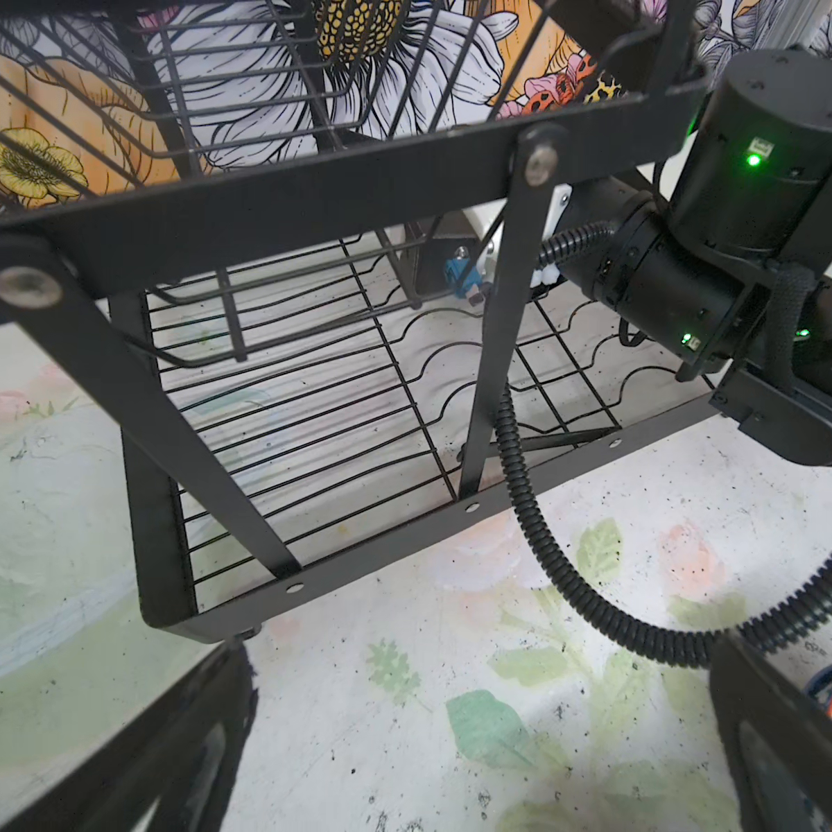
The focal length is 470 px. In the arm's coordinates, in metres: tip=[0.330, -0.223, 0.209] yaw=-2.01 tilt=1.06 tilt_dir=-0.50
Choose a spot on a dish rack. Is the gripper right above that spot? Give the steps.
Dish rack: pixel (202, 218)
Spot straight below the gripper: (445, 714)
Error right in the image ≈ -0.054 m
Error up in the image ≈ 0.062 m
Image right, in the arm's axes = (cos(yaw), sin(yaw)) = (cos(-2.01), sin(-2.01)) = (-0.425, -0.905)
Image up, in the arm's axes = (-sin(yaw), cos(yaw)) = (0.905, -0.425)
Move = error right × image right + error up × image up = -0.054 × (-0.425, -0.905) + 0.062 × (0.905, -0.425) = (0.079, 0.023) m
New position = tip + move = (0.330, -0.223) + (0.079, 0.023) = (0.409, -0.200) m
Distance to move = √(0.079² + 0.023²) = 0.082 m
Lined up (within 0.02 m)? 0.082 ≥ 0.02, so no
